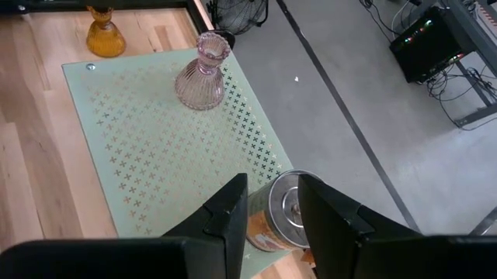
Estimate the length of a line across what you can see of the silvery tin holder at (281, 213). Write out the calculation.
Actual size ≈ 9.0 cm
Opposite edges: (273, 252), (288, 170)
Apparent size = √((288 - 273)² + (252 - 170)²) = 83 px
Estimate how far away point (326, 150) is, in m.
1.71
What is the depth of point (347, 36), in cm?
235.8
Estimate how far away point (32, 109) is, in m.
0.40
